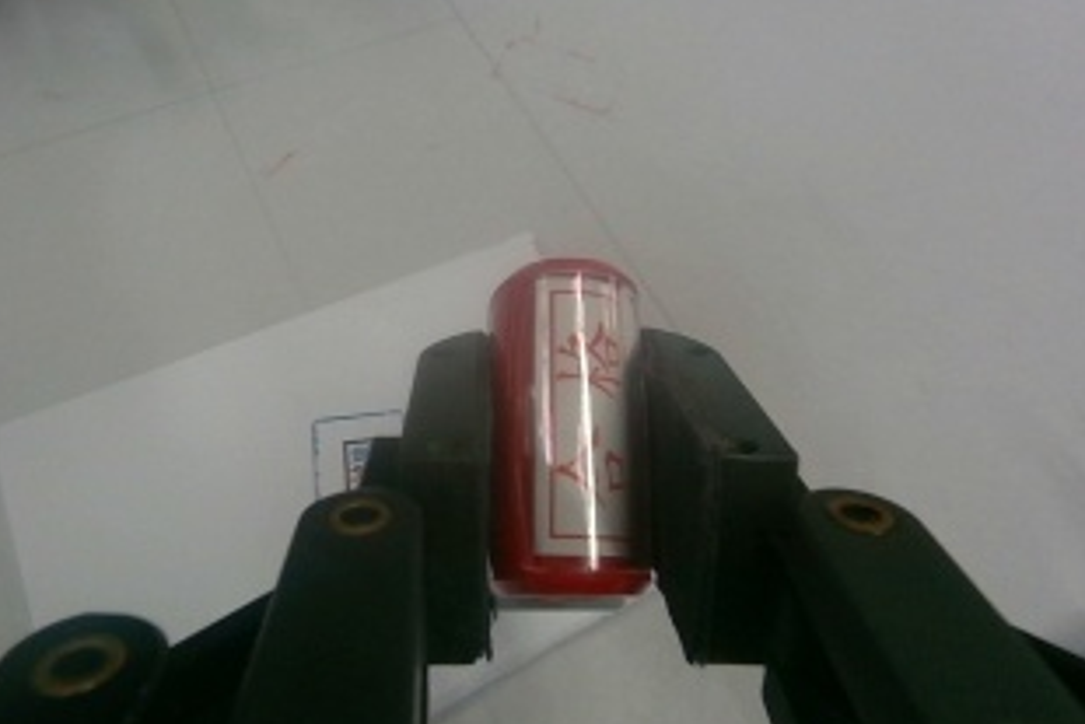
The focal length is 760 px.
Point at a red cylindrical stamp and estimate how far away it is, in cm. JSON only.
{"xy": [565, 456], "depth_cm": 8.9}
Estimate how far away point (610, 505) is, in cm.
8.8
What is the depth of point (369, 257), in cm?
22.5
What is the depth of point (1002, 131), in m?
0.259
